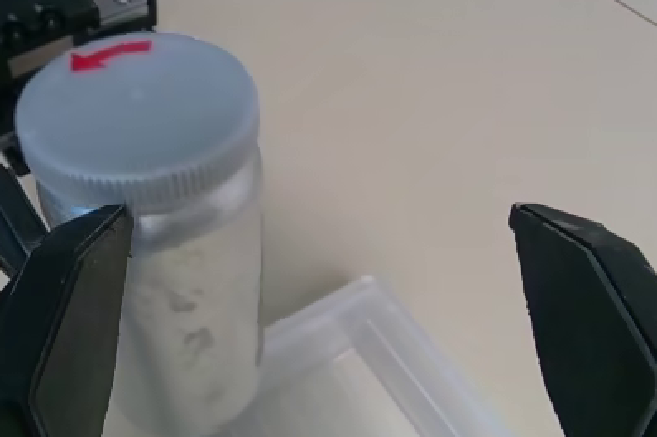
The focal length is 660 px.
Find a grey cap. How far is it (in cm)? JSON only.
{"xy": [141, 120], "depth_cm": 14.6}
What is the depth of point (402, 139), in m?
0.400
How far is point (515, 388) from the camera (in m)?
0.293
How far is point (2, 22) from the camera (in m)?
0.160
